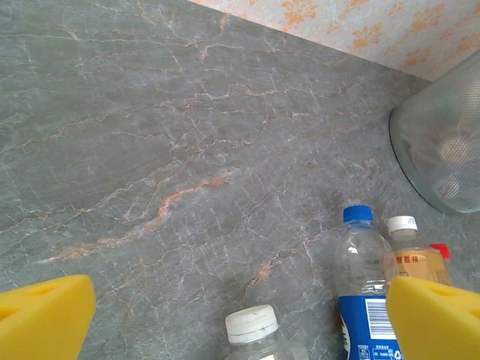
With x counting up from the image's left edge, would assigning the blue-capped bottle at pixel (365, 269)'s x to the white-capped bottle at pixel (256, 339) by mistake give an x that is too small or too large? too large
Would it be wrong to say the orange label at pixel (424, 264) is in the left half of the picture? yes
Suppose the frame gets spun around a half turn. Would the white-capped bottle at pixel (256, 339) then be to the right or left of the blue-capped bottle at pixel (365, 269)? right
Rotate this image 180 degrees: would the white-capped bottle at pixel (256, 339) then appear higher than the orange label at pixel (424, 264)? yes
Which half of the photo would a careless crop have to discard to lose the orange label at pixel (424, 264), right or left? right
